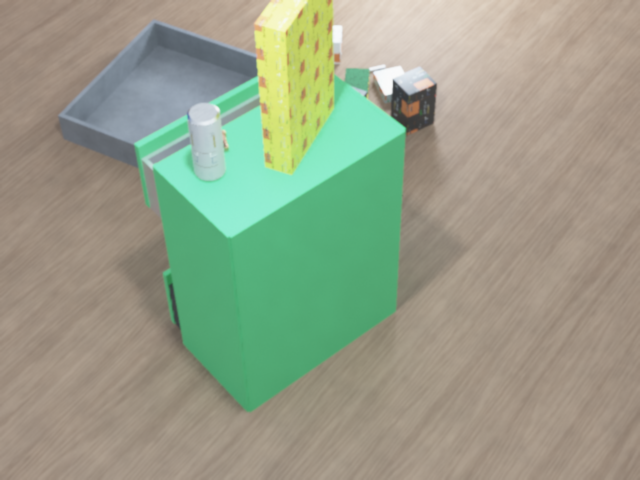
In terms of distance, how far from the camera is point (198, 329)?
7.323ft

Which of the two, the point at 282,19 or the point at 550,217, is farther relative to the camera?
the point at 550,217

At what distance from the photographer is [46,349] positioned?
7.734 feet

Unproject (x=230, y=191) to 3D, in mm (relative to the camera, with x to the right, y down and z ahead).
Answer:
(-148, -80, 1934)

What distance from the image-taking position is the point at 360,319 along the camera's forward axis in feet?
7.625

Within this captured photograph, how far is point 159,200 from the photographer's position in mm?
2036

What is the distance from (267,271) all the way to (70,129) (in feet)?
3.048

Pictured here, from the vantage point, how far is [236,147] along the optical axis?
6.572 ft

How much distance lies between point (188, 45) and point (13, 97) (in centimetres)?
44.8

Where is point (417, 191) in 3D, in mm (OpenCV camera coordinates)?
(220, -109, 2631)

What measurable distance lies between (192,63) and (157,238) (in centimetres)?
58.4

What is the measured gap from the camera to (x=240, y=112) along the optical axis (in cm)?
213.7

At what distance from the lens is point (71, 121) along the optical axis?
2.696 meters

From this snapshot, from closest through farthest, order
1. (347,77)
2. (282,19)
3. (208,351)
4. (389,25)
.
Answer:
(282,19), (208,351), (347,77), (389,25)

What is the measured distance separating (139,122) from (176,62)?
0.755 ft

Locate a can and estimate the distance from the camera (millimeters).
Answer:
(206, 141), 1877 millimeters

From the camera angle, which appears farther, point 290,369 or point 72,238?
point 72,238

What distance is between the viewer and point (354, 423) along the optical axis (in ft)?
7.318
